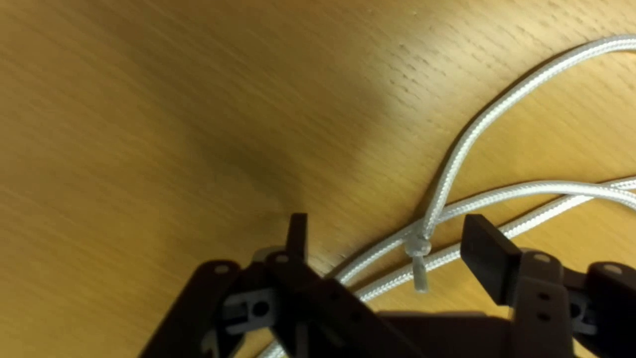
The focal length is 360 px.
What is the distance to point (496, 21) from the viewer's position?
0.163 m

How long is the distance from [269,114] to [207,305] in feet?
0.312

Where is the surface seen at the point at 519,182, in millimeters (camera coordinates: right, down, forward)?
(98, 1, 178)

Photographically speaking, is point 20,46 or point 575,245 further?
point 575,245

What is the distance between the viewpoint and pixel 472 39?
0.164m

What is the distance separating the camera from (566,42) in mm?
166

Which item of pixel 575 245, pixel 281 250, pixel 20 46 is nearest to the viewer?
pixel 281 250

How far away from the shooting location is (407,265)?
18.4 cm

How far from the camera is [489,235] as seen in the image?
5.45 inches

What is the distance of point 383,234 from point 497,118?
7.7 cm

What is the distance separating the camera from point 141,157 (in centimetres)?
16.8

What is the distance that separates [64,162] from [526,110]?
215mm

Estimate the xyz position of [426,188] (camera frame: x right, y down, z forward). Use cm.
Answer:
(5.1, 0.4, 17.6)

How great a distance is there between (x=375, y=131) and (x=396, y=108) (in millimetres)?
14

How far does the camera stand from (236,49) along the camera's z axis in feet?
0.527

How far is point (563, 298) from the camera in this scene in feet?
0.305

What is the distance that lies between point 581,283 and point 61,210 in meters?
0.211

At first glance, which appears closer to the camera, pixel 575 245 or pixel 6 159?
pixel 6 159

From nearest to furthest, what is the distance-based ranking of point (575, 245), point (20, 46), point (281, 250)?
point (281, 250) → point (20, 46) → point (575, 245)

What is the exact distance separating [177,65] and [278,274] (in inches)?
4.17

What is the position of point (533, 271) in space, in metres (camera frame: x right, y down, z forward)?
(0.066, 0.028, 0.112)

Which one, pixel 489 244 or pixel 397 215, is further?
pixel 397 215

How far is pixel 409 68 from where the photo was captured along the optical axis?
6.51 inches
